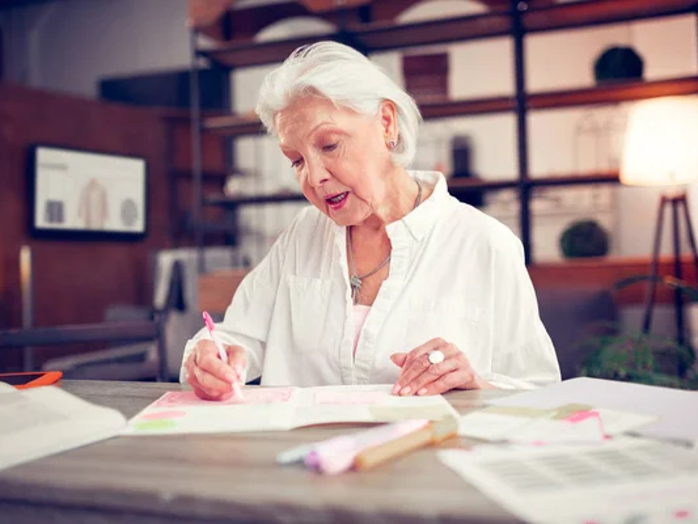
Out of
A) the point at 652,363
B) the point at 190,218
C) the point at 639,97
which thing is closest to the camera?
the point at 652,363

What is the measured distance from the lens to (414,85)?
13.4 ft

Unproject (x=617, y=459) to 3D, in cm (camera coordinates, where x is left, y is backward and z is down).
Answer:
(-26, -65, 19)

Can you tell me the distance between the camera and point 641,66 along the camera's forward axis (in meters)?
3.53

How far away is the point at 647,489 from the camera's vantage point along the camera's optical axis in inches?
22.3

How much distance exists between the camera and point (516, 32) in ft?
12.0

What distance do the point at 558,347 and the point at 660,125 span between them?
41.9 inches

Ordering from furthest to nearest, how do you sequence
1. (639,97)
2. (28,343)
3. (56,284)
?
(56,284) → (639,97) → (28,343)

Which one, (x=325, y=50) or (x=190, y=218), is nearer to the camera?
(x=325, y=50)

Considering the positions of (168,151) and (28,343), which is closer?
(28,343)

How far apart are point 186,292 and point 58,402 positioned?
3.74 metres

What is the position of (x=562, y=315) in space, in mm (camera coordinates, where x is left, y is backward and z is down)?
(-797, -2541, 198)

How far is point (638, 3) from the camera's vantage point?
3505 mm

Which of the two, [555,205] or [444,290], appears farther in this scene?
[555,205]

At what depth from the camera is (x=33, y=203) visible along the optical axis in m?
5.44

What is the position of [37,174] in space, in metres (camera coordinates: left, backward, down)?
(2.51, -5.46, -0.70)

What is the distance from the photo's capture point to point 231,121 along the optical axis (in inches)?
164

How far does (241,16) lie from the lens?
431 centimetres

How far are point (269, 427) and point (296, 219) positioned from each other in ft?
2.98

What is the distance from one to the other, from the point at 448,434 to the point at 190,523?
0.98 ft

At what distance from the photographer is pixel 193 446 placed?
767mm

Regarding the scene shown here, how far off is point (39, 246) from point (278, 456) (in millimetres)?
5437

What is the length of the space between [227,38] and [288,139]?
328cm
